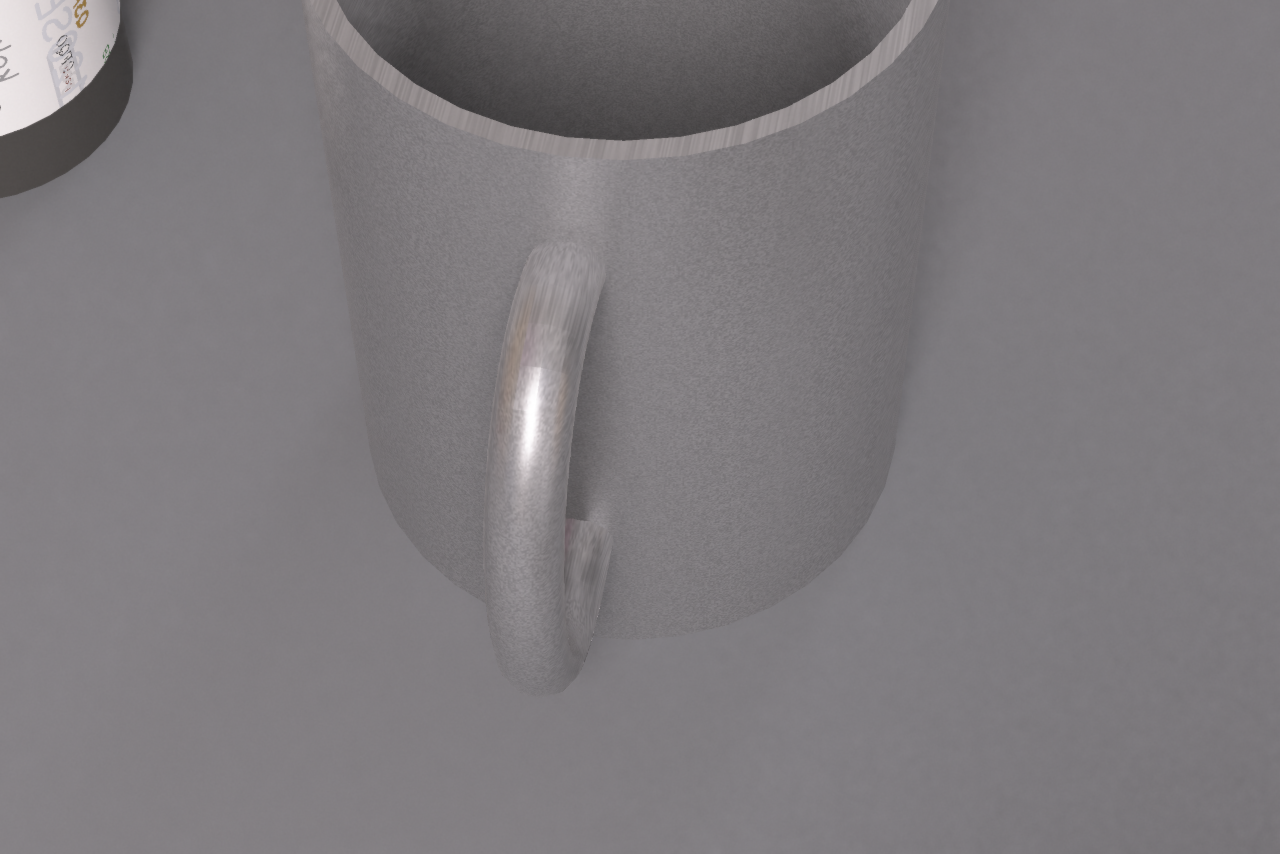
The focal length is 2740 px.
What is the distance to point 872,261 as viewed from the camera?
1.192 ft

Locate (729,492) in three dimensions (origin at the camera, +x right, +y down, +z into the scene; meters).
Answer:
(0.013, 0.009, 0.385)

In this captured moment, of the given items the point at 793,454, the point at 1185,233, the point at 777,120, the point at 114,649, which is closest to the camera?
the point at 777,120

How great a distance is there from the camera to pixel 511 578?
1.100 feet

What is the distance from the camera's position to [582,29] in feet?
1.38

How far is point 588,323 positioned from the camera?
0.33m

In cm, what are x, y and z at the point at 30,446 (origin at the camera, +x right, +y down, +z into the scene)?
(-9.7, 0.3, 43.5)

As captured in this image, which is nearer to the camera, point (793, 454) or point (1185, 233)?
point (793, 454)

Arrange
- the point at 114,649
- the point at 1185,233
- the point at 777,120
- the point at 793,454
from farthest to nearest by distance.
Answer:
1. the point at 1185,233
2. the point at 114,649
3. the point at 793,454
4. the point at 777,120

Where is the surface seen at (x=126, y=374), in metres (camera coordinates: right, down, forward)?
(-0.083, -0.008, 0.443)

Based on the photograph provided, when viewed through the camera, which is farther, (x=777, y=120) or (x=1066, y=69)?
(x=1066, y=69)

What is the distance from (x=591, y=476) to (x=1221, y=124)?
0.505 ft

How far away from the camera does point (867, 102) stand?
333 millimetres

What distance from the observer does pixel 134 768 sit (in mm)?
401

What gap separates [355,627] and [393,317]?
63mm

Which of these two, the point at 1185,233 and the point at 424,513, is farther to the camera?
the point at 1185,233

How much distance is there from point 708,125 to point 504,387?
121 mm

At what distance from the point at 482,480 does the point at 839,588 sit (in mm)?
63

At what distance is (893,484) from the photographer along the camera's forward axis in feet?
1.41

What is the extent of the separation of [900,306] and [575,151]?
0.08 meters

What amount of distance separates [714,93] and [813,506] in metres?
0.07

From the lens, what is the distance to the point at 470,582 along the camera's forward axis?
0.41m

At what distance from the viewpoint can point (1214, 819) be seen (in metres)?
0.40
